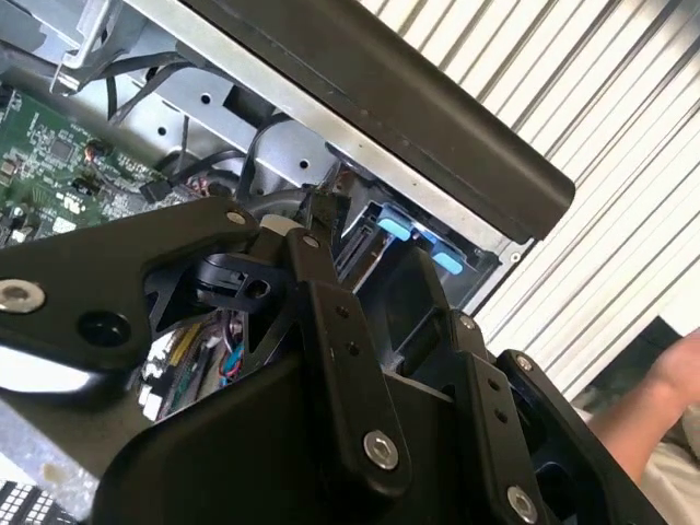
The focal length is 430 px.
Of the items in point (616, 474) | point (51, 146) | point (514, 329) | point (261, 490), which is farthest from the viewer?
point (514, 329)

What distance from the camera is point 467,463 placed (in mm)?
75

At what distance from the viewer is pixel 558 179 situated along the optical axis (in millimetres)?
191

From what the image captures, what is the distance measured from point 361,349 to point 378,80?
0.119 meters

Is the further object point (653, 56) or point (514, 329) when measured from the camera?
point (514, 329)

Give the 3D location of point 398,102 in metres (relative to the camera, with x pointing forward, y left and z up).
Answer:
(0.168, -0.019, 0.062)

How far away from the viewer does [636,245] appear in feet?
1.308

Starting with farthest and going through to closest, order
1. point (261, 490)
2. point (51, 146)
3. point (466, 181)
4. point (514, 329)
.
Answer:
point (514, 329)
point (51, 146)
point (466, 181)
point (261, 490)

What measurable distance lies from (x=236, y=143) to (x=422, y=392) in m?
0.189

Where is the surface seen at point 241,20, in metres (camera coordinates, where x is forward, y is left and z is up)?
(0.152, 0.038, 0.085)

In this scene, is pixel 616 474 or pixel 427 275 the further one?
pixel 427 275

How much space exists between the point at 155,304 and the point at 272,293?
0.094 feet

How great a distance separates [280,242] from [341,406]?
61mm

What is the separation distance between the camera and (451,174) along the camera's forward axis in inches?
7.17

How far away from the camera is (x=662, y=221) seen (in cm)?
39.1

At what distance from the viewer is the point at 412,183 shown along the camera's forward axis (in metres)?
0.183

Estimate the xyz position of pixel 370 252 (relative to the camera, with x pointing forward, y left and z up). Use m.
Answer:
(0.213, -0.011, 0.005)

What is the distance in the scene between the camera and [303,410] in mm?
73

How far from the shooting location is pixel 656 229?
0.394 metres

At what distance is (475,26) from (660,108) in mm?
173

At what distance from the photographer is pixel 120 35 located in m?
0.190

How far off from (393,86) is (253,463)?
0.145 meters

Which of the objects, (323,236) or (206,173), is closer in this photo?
(323,236)
